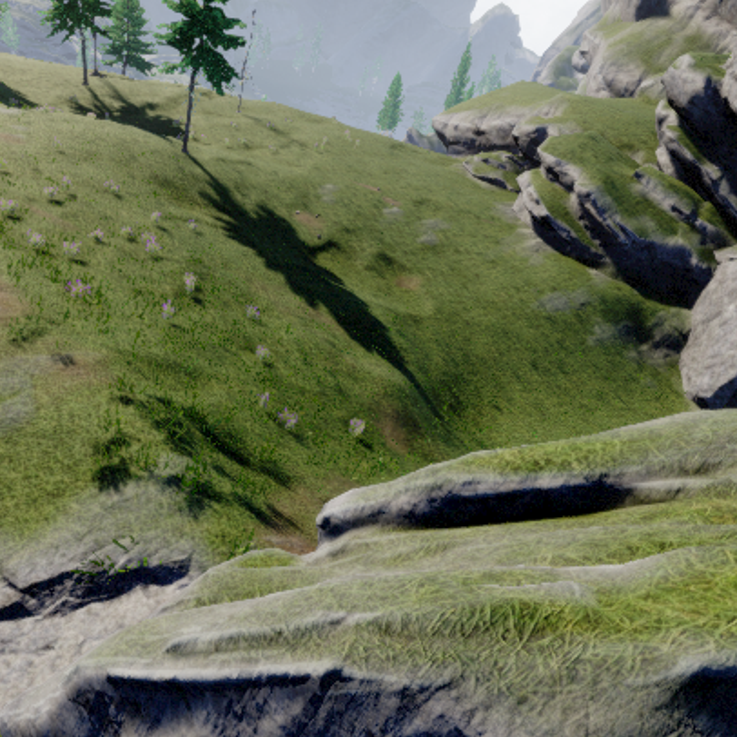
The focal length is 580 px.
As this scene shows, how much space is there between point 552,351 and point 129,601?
90.6ft

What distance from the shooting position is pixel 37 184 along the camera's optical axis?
2621cm

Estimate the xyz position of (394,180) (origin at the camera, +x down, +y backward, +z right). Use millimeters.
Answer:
(-14454, -43971, 2043)

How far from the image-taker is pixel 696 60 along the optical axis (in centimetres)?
3735

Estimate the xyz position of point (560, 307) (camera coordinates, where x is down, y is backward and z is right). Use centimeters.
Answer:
(-373, -3491, 1164)

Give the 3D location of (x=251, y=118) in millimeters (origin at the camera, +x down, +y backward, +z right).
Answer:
(-21528, -49374, -10044)

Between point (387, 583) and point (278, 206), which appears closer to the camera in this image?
point (387, 583)

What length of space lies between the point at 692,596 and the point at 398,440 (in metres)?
19.4

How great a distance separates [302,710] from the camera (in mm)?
4048

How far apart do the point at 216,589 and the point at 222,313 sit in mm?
18255

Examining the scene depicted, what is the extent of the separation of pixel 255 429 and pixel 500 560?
42.0ft

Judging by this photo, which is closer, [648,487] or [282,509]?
[648,487]

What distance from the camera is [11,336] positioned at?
1492 cm

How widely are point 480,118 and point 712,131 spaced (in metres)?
24.1

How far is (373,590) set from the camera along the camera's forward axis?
13.7 ft

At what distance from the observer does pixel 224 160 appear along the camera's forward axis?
3772 cm

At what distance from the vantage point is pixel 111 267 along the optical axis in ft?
73.8

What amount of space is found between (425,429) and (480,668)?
20906 millimetres

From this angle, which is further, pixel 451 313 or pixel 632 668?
pixel 451 313

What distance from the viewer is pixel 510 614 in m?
3.52

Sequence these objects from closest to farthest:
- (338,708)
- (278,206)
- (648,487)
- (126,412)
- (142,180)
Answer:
(338,708)
(648,487)
(126,412)
(142,180)
(278,206)

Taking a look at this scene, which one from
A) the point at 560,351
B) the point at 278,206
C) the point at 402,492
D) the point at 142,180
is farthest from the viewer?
the point at 278,206

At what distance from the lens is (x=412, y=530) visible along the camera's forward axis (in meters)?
5.75
